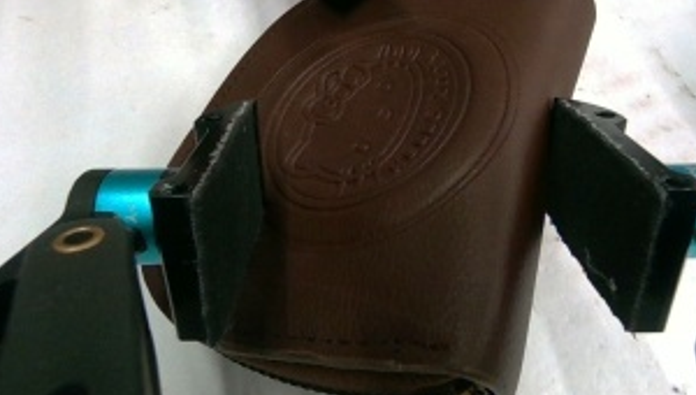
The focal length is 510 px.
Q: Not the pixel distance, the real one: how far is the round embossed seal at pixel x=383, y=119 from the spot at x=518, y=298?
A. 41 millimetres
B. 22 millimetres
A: A.
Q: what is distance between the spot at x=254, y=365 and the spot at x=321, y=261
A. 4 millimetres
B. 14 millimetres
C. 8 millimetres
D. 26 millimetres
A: D.
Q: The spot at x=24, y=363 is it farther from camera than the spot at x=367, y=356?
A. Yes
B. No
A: B.
